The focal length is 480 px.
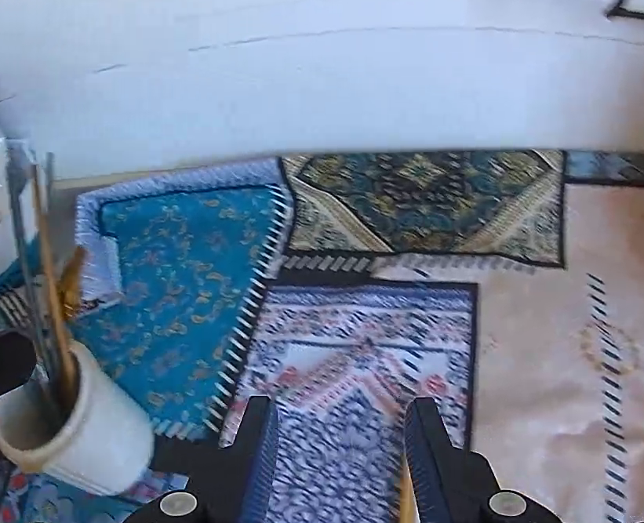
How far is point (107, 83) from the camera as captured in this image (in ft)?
1.339

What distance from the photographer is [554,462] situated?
0.270 m

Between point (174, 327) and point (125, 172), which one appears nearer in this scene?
point (174, 327)

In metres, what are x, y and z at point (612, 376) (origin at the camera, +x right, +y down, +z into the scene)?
(0.208, 0.080, 0.295)

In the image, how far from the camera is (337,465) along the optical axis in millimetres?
302

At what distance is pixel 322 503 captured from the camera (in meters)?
0.287

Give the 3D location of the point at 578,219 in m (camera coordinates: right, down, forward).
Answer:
(0.219, -0.039, 0.374)

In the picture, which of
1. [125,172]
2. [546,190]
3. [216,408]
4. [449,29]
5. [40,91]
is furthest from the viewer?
[125,172]

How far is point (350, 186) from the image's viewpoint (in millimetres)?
428

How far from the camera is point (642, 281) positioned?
0.340 meters

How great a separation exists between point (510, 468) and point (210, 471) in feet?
0.823

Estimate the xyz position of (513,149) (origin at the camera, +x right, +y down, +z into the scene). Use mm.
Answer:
(158, -95, 373)

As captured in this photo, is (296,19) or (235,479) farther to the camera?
(296,19)

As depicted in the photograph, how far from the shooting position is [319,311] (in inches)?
15.14

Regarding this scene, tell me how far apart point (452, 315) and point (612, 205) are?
17.3 cm

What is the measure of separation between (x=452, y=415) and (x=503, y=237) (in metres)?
0.169

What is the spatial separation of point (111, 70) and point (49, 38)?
0.251 feet

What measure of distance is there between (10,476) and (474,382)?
0.398m

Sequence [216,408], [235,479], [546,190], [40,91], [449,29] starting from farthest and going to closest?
[40,91] → [546,190] → [216,408] → [449,29] → [235,479]

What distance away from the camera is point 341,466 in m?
0.301

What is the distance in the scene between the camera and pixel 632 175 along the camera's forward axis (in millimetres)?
344

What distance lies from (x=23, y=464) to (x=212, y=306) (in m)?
0.211
